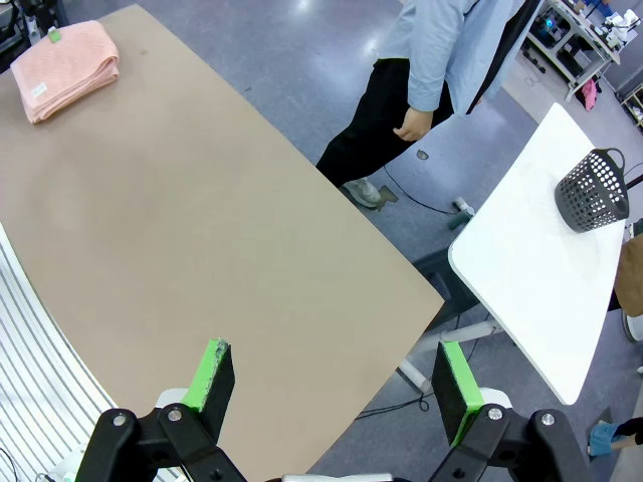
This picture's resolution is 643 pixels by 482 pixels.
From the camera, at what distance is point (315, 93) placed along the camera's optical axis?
2.017 m

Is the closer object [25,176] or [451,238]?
[25,176]

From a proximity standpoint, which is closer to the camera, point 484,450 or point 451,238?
point 484,450

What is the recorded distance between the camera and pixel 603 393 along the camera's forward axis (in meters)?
1.928

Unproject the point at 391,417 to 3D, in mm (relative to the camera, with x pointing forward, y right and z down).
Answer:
(1528, 315, 779)

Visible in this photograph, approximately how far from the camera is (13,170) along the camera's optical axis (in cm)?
56.1

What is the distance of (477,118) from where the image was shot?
7.941 feet

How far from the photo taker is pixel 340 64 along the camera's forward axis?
2.184 m

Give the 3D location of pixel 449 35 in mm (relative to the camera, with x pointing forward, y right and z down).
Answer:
(694, 288, -482)

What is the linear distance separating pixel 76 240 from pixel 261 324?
381mm

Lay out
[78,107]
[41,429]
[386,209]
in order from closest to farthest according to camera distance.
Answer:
[41,429], [78,107], [386,209]

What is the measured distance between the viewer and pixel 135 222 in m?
0.611

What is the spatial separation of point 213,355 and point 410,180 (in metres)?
1.977

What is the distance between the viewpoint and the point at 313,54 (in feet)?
7.044

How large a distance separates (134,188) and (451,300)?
4.174 feet

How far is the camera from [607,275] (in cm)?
100.2

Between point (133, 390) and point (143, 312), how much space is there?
13.4 centimetres
